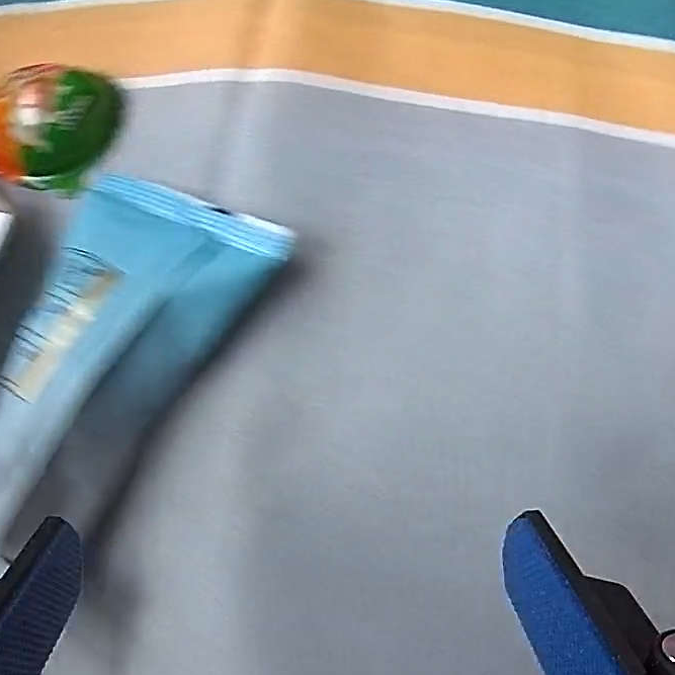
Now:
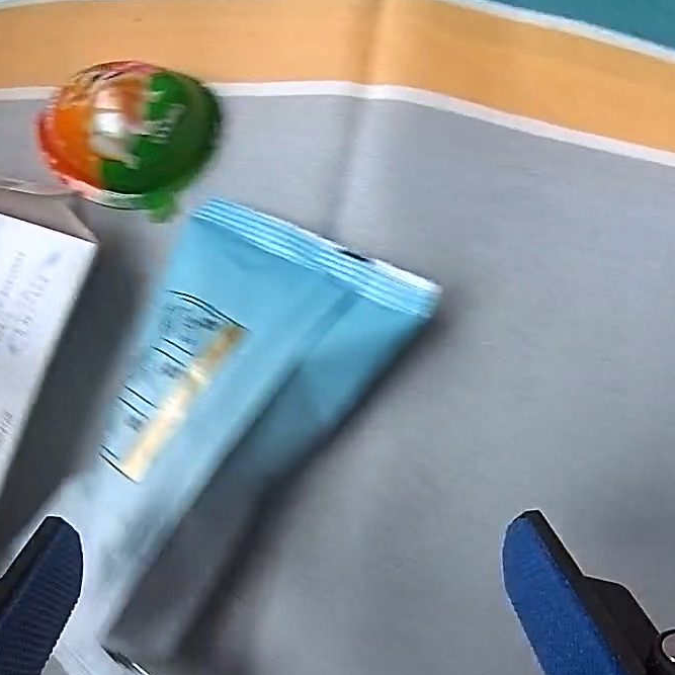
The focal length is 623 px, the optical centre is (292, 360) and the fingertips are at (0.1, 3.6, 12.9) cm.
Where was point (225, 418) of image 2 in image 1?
[99, 346]
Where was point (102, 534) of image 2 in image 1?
[1, 448]
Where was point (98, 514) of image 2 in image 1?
out of view
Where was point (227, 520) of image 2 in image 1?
[110, 445]
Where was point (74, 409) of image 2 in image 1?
out of view
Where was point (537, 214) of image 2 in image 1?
[404, 171]
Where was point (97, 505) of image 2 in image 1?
out of view
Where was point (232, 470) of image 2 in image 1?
[108, 393]
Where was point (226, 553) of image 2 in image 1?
[111, 478]
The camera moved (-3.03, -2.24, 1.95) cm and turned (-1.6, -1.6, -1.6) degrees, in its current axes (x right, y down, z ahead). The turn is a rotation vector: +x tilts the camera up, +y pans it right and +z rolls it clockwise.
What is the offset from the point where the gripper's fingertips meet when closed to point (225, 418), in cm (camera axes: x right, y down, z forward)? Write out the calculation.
Match in image 1: (99, 346)
Lens distortion: small
Corrected for the turn = (99, 346) rotated by (1.6, 1.6, 1.6) degrees = (118, 324)
Shift in x = 118 - 225 = -107 px
Pixels from centre = 118 - 292 = -174 px
Depth = (focal length · move right - pixels from centre · move ahead) / shift = (623 · (-3.03) - (-174) · 1.95) / (-107) = (-1887.69 - (-339.3)) / (-107) = -1548.39 / (-107) = 14.5 cm
Right of the camera = (x - centre x) · depth / focal length = (225 - 292) · 14.5 / 623 = -1.6 cm
Down from the camera = (y - centre y) · depth / focal length = (418 - 360) · 14.5 / 623 = 1.3 cm
Offset = (right, down, depth) - fingertips = (-1.6, 1.3, 14.5) - (0.1, 3.6, 12.9) = (-1.7, -2.3, 1.6) cm
Between the fingers? no
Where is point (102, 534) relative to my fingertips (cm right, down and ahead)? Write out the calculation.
Match in image 1: (1, 448)
Lens distortion: noticeable, but triangulation still works here
Corrected for the turn = (1, 448) rotated by (1.6, 1.6, 1.6) degrees = (21, 422)
Shift in y = 422 - 534 = -112 px
Pixels from centre = 422 - 360 = 62 px
Depth = (focal length · move down - pixels from centre · move ahead) / shift = (623 · (-2.24) - 62 · 1.95) / (-112) = (-1395.52 - 120.9) / (-112) = -1516.42 / (-112) = 13.5 cm
Right of the camera ≈ -4.4 cm
Down from the camera ≈ 4.0 cm
Offset = (right, down, depth) - fingertips = (-4.4, 4.0, 13.5) - (0.1, 3.6, 12.9) = (-4.5, 0.4, 0.6) cm
Between the fingers? maybe
